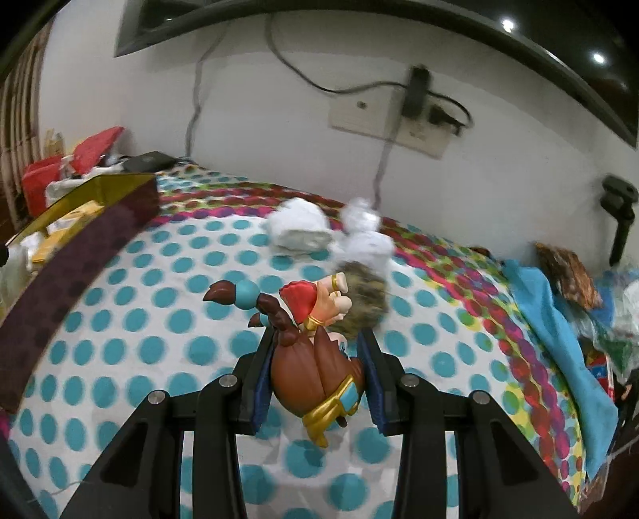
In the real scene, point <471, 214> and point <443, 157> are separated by 9.7 centimeters, point to point.
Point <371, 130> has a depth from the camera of 30.4 centimeters.
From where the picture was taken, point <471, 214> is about 31.7 centimeters away.
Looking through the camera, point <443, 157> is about 28.9 centimeters away.
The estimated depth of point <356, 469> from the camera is 10.6 centimeters.
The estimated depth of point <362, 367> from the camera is 9.6 centimeters.
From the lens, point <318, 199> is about 37.7 centimeters away.
